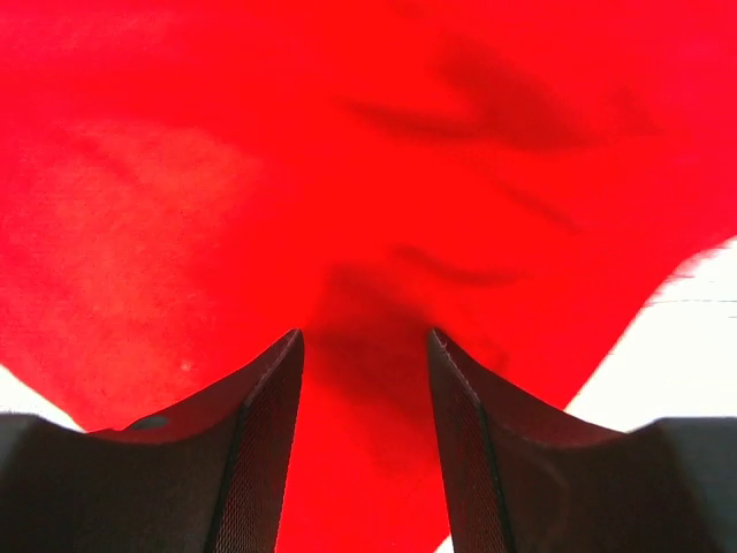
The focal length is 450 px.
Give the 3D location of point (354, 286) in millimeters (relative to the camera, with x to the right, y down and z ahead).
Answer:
(-5, 2, 151)

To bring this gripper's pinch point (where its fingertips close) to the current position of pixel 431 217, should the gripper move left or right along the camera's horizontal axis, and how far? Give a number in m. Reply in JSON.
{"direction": "right", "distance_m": 0.021}

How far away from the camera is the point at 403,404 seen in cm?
16.5

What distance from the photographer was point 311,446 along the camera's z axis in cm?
17.8

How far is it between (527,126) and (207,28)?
0.333 ft

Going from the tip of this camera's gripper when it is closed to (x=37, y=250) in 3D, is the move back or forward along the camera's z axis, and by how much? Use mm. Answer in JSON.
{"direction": "forward", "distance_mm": 28}

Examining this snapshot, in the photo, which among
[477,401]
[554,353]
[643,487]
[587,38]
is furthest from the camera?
[554,353]

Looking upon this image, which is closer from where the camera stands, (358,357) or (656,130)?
(656,130)

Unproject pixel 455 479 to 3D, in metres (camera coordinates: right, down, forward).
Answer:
(0.019, 0.044, 0.101)

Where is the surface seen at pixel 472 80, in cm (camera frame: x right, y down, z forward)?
(2.9, -5.6, 12.6)

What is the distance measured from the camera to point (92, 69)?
0.150 meters

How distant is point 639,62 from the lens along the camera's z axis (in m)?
0.116

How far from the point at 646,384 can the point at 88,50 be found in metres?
0.211

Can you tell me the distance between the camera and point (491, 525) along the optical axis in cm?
7.2

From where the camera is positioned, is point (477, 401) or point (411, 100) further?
point (411, 100)

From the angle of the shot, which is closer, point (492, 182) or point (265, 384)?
point (265, 384)

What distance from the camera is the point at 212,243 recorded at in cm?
16.1

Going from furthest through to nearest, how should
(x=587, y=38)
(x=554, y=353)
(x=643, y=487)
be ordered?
(x=554, y=353) > (x=587, y=38) > (x=643, y=487)

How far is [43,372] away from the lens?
200mm

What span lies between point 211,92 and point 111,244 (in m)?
0.071

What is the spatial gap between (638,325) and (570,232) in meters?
0.036

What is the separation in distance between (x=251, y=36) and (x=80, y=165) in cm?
8.1

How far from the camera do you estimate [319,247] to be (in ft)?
0.495

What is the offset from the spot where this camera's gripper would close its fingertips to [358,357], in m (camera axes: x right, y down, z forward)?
(-0.002, 0.008, 0.013)

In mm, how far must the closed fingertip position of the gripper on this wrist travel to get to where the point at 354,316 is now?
11

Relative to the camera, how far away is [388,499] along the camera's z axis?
180 mm
